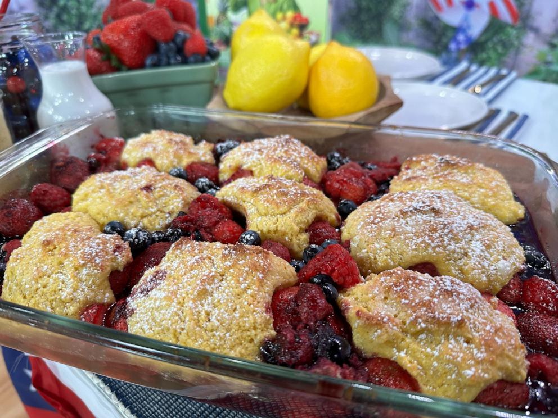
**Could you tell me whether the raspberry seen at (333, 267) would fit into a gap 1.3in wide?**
Yes.

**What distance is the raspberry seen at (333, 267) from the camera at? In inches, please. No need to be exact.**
15

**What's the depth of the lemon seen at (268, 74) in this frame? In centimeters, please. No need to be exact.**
54

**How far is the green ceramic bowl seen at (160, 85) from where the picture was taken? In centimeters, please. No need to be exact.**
58

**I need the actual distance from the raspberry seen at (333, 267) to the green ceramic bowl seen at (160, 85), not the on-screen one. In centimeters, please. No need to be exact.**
28

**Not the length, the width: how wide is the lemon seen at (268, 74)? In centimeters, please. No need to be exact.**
6

